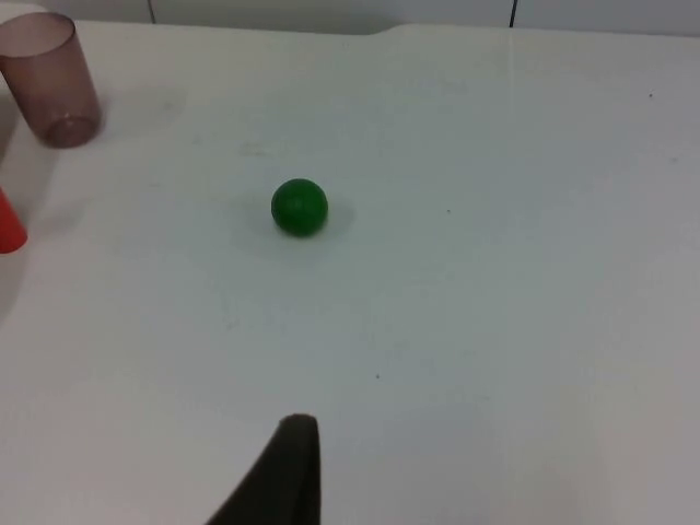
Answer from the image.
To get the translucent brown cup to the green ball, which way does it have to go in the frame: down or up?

Down

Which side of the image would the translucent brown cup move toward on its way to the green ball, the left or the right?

Right

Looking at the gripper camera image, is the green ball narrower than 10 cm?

Yes

